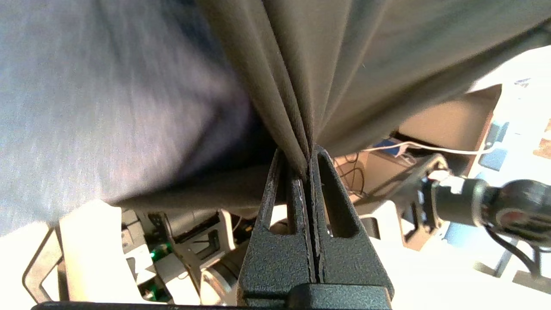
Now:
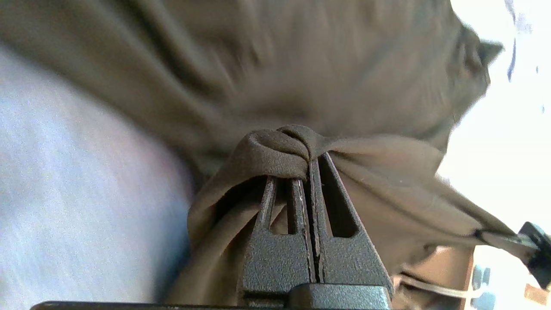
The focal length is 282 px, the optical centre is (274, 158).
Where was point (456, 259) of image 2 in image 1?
[471, 117]
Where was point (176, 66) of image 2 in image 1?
out of view
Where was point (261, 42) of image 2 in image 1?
out of view
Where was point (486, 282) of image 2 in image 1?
[500, 140]
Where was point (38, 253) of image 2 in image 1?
out of view
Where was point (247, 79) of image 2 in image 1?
out of view
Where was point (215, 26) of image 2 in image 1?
out of view
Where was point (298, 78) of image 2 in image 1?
out of view
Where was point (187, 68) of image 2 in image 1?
out of view
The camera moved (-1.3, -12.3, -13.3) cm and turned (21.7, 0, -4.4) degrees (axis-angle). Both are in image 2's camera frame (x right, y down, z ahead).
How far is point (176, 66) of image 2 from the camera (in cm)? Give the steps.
In image 1: out of view, so can't triangulate
Estimated depth ≈ 16.7 cm
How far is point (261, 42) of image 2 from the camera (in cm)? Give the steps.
In image 1: out of view, so can't triangulate
Estimated depth ≈ 19.8 cm
